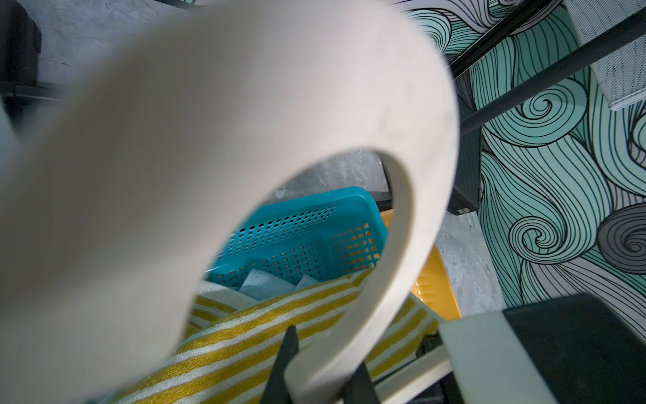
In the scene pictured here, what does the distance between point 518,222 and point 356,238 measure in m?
0.542

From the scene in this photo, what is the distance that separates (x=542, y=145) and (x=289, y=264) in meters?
0.664

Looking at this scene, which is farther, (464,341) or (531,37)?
(531,37)

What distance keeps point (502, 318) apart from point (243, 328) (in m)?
0.229

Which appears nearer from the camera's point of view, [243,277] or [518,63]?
[243,277]

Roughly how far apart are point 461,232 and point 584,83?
1.270ft

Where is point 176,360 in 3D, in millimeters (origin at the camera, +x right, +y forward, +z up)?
(-123, 195, -125)

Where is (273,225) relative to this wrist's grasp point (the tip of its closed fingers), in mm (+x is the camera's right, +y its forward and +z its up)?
(-55, 178, 29)

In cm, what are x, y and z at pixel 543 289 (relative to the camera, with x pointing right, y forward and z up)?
(56.8, 57.0, -19.5)

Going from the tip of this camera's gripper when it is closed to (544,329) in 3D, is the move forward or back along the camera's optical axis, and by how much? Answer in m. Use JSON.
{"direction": "back", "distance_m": 0.032}

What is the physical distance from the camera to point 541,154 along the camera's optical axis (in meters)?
0.554

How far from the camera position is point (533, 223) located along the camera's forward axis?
577 mm

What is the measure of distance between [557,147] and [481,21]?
0.352 metres

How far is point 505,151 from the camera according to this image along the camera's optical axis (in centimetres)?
61.4

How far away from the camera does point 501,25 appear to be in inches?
23.20

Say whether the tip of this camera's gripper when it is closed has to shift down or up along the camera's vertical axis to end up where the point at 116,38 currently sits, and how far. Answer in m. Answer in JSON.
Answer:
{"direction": "up", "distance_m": 0.274}

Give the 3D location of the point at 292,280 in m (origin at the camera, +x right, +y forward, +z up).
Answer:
(-0.040, 0.343, -0.106)

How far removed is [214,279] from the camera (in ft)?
0.969

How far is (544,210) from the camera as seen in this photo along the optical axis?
55.6 centimetres

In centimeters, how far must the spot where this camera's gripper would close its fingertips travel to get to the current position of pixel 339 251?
27.6

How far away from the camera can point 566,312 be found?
6.4 cm

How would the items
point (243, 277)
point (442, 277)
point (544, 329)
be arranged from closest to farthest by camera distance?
point (544, 329) → point (243, 277) → point (442, 277)

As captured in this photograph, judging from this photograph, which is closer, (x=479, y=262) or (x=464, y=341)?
(x=464, y=341)

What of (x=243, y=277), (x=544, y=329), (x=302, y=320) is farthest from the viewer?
(x=243, y=277)

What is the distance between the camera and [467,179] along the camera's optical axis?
20.66 inches

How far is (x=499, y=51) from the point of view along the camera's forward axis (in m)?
0.612
